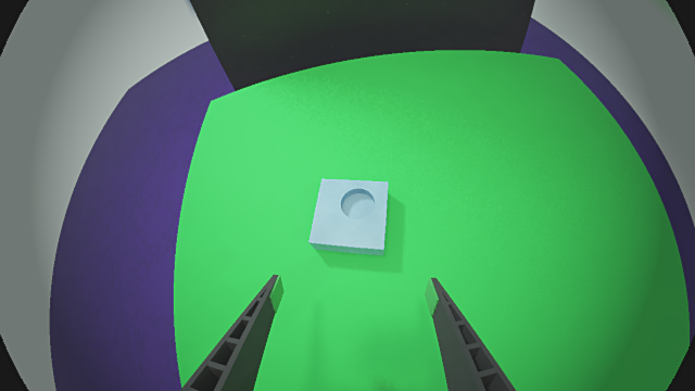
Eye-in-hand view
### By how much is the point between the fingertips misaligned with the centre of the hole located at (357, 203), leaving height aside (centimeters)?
About 9.1cm.

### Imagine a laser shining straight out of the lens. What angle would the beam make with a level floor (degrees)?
About 61 deg.

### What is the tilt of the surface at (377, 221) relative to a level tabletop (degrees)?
About 0 deg.

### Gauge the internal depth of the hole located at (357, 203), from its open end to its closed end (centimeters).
About 1.1cm.

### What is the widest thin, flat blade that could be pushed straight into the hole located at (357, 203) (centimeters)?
About 3.5cm.

